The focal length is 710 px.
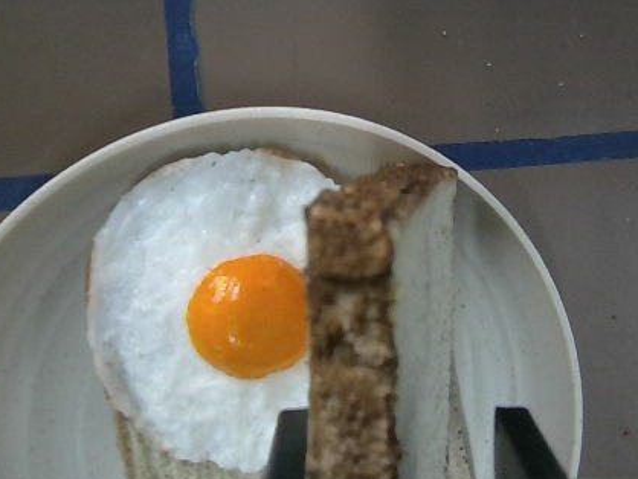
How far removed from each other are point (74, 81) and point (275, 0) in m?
0.066

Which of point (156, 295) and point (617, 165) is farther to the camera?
point (617, 165)

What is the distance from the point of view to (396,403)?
0.118m

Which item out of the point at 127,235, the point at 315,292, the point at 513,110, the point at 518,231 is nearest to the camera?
the point at 315,292

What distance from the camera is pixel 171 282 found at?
196 mm

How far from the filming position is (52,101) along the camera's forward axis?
21.1 centimetres

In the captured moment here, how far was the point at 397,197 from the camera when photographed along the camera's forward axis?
12.0 centimetres

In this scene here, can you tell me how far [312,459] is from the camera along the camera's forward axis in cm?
12.1

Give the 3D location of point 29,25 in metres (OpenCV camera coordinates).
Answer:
(-0.084, -0.063, 0.207)

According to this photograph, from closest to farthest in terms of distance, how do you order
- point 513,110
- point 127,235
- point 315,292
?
point 315,292 < point 127,235 < point 513,110

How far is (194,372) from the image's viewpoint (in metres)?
0.199

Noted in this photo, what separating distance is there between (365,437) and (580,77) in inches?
7.08

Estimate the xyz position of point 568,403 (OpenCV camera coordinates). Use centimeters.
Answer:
(8.2, 5.4, 23.3)

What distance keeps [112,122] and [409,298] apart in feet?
0.411

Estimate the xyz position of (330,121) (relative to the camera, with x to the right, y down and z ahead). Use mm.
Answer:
(3, -34, 202)

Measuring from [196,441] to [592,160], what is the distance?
16.5 centimetres

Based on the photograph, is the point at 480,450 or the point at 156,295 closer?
the point at 156,295

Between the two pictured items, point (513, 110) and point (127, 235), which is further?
point (513, 110)

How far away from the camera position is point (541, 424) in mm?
238

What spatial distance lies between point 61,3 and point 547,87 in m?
0.161

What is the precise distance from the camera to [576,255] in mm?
255

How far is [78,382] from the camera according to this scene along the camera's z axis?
8.42 inches

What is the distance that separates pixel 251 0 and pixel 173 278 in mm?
90
